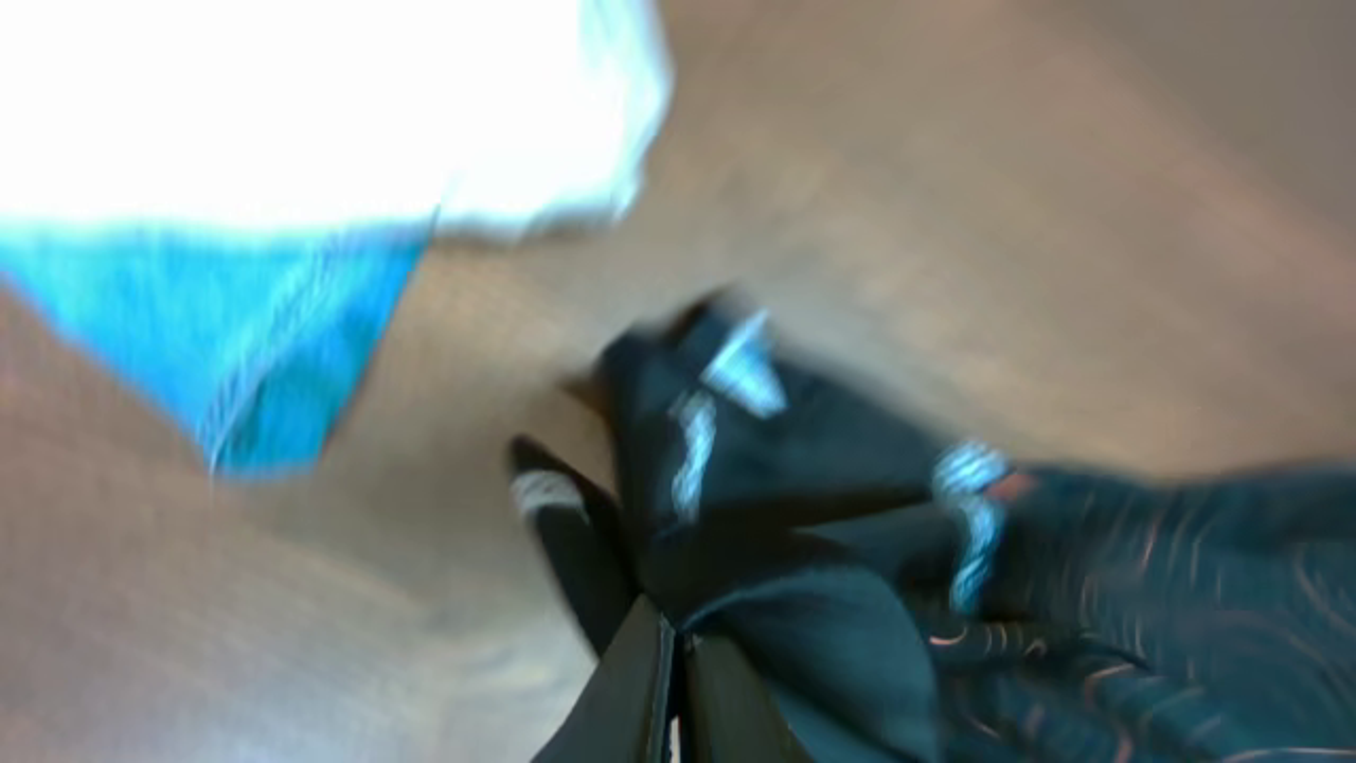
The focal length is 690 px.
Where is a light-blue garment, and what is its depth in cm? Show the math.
Location: (234, 318)
Edge pixels: (211, 467), (214, 231)
Size in pixels = sqrt((214 - 211)^2 + (467 - 231)^2) = 236 px
Physical size: about 11.1 cm
Depth = focal length * physical size / size in pixels = 690 * 11.1 / 236 = 32.5 cm
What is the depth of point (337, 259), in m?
0.338
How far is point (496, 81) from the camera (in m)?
0.307
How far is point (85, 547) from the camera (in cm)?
31.6
